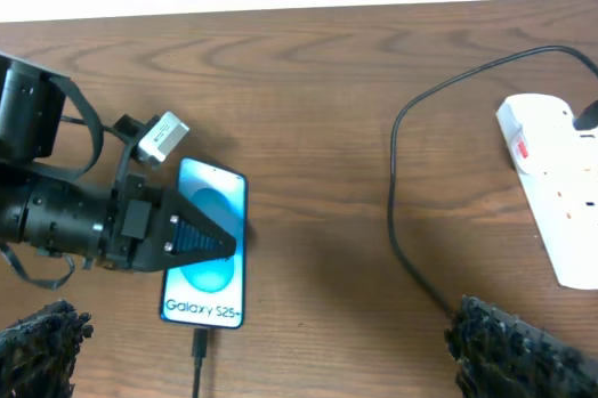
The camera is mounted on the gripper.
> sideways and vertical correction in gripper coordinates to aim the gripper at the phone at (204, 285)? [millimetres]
left by 46mm and down by 121mm
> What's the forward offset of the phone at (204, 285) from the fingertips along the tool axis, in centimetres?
18.4cm
